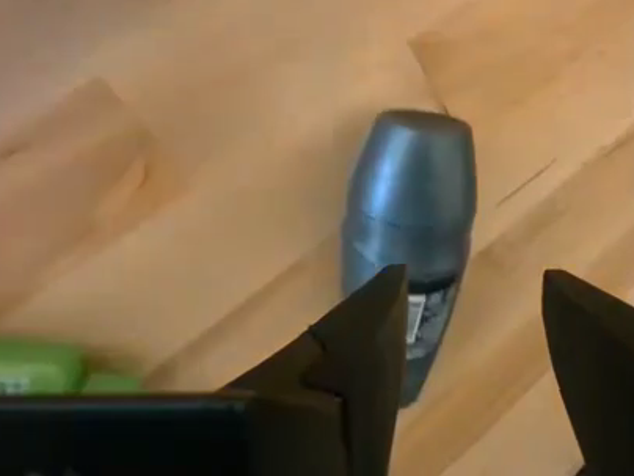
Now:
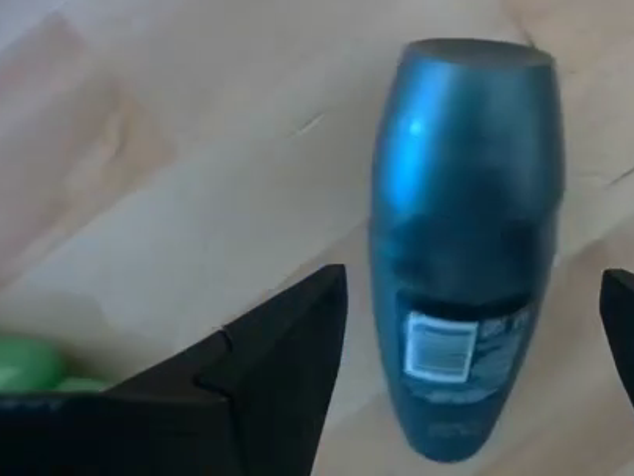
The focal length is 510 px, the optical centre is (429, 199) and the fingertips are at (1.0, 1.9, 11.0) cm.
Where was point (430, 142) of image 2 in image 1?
[396, 179]
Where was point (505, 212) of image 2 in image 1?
[446, 222]
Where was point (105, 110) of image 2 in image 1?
[131, 155]
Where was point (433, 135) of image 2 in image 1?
[399, 175]
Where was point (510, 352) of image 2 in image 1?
[442, 318]
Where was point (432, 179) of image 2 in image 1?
[397, 204]
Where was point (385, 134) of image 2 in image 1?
[361, 174]
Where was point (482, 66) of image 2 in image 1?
[430, 130]
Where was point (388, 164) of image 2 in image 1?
[365, 194]
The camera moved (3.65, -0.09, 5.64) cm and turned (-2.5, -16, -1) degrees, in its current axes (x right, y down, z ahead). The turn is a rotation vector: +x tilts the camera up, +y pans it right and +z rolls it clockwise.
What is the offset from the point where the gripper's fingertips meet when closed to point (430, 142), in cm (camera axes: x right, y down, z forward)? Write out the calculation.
Match in image 1: (396, 179)
Lens distortion: small
With the camera's turn undone = (396, 179) rotated by (2.5, 16, 1) degrees = (541, 157)
Shift in x = 541 − 430 = 111 px
Pixels from centre = 541 − 429 = 112 px
Depth = (focal length × move right − pixels from centre × move ahead) / shift = (510 × 3.65 − 112 × 5.64) / 111 = (1861.5 − 631.68) / 111 = 1229.82 / 111 = 11.1 cm
Right of the camera = (x − centre x) × depth / focal length = (430 − 429) × 11.1 / 510 = 0.0 cm
Down from the camera = (y − centre y) × depth / focal length = (142 − 199) × 11.1 / 510 = -1.2 cm
From the fingertips = (right, down, depth) − fingertips = (0.0, -1.2, 11.1) − (1.0, 1.9, 11.0) = (-1.0, -3.1, 0.1) cm
Between the fingers? no
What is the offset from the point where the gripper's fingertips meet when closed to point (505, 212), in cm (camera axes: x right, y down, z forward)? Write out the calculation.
Match in image 1: (446, 222)
Lens distortion: small
With the camera's turn undone = (446, 222) rotated by (2.5, 16, 1) degrees = (593, 202)
Shift in x = 593 − 505 = 88 px
Pixels from centre = 593 − 429 = 164 px
Depth = (focal length × move right − pixels from centre × move ahead) / shift = (510 × 3.65 − 164 × 5.64) / 88 = (1861.5 − 924.96) / 88 = 936.54 / 88 = 10.6 cm
Right of the camera = (x − centre x) × depth / focal length = (505 − 429) × 10.6 / 510 = 1.6 cm
Down from the camera = (y − centre y) × depth / focal length = (212 − 199) × 10.6 / 510 = 0.3 cm
From the fingertips = (right, down, depth) − fingertips = (1.6, 0.3, 10.6) − (1.0, 1.9, 11.0) = (0.6, -1.6, -0.4) cm
Between the fingers? maybe
